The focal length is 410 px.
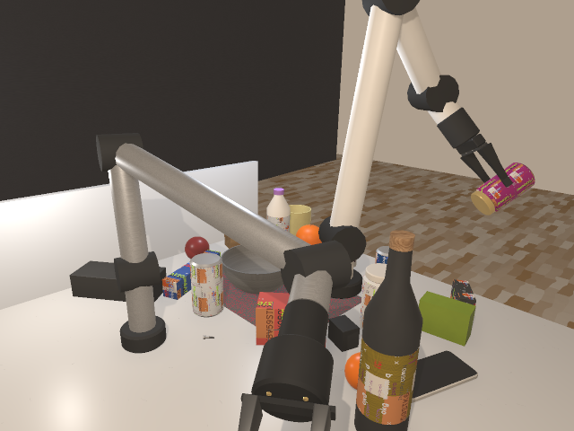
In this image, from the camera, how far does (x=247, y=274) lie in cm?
89.6

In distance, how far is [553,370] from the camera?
28.74 inches

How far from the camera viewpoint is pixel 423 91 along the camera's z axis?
0.970 meters

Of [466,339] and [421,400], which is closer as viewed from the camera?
[421,400]

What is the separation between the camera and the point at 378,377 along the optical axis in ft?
1.767

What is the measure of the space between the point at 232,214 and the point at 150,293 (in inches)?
11.49

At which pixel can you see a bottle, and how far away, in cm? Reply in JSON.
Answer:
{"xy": [389, 345], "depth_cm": 51.9}

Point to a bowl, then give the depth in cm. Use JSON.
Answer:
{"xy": [250, 264], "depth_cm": 105.4}

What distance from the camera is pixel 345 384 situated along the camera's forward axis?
685 millimetres

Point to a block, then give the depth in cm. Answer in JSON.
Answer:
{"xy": [447, 317], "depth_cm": 79.7}

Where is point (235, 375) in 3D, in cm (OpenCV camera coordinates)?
(-8.8, 27.2, 70.1)

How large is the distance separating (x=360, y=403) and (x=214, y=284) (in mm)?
389

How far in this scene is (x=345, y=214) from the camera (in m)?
0.911

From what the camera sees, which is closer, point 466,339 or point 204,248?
point 466,339

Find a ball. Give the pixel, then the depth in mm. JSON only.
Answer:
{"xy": [195, 246], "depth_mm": 1097}

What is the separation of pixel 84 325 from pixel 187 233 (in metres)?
0.527

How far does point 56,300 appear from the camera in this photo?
36.28 inches

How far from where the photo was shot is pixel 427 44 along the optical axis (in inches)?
34.91

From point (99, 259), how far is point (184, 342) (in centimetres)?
49.0

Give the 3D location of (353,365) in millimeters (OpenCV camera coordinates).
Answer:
(107, 240, 657)

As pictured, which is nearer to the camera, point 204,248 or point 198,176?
point 204,248
